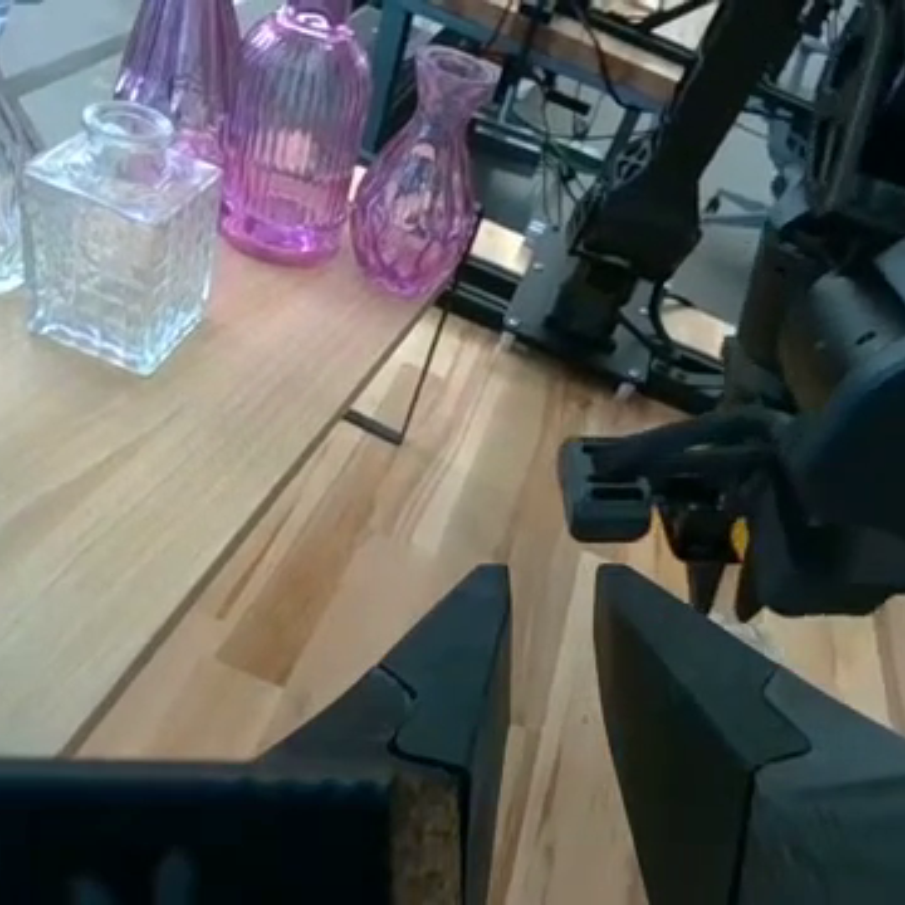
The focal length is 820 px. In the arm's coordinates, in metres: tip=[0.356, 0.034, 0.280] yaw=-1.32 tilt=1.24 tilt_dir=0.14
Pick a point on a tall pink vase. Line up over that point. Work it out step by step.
Tall pink vase: at (177, 66)
Where the gripper would land: below the picture
Gap right in the picture ≈ -0.140 m
Gap up in the picture ≈ 0.331 m
Picture right, in the arm's axes = (cos(yaw), sin(yaw)) = (cos(-1.32), sin(-1.32)) = (0.248, -0.969)
Picture up, in the arm's axes = (-sin(yaw), cos(yaw)) = (0.969, 0.248)
Move = gap right × picture right + gap up × picture up = -0.140 × (0.248, -0.969) + 0.331 × (0.969, 0.248) = (0.286, 0.218) m
New position = tip + move = (0.356, 0.034) + (0.286, 0.218) = (0.642, 0.252) m
Distance to move = √(0.286² + 0.218²) = 0.360 m
Lined up to begin with (within 0.02 m)? 0.360 ≥ 0.02, so no
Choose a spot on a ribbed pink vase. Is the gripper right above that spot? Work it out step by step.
Ribbed pink vase: at (295, 124)
Where the gripper would land: below the picture
Gap right in the picture ≈ -0.080 m
Gap up in the picture ≈ 0.299 m
Picture right, in the arm's axes = (cos(yaw), sin(yaw)) = (cos(-1.32), sin(-1.32)) = (0.248, -0.969)
Picture up, in the arm's axes = (-sin(yaw), cos(yaw)) = (0.969, 0.248)
Move = gap right × picture right + gap up × picture up = -0.080 × (0.248, -0.969) + 0.299 × (0.969, 0.248) = (0.270, 0.152) m
New position = tip + move = (0.356, 0.034) + (0.270, 0.152) = (0.626, 0.186) m
Distance to move = √(0.270² + 0.152²) = 0.310 m
Lined up (within 0.02 m)? 0.310 ≥ 0.02, so no
